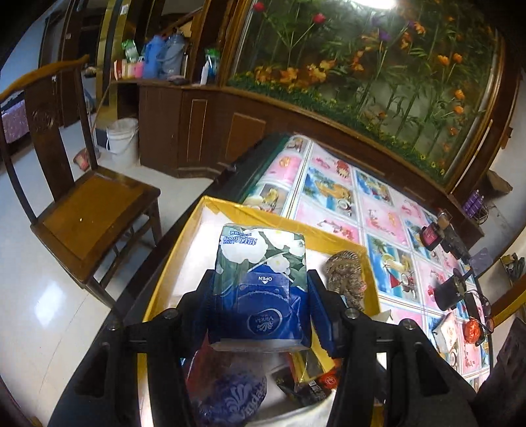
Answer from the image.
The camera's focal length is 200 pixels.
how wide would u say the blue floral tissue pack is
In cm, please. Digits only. 5.0
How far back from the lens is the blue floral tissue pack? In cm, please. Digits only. 9.5
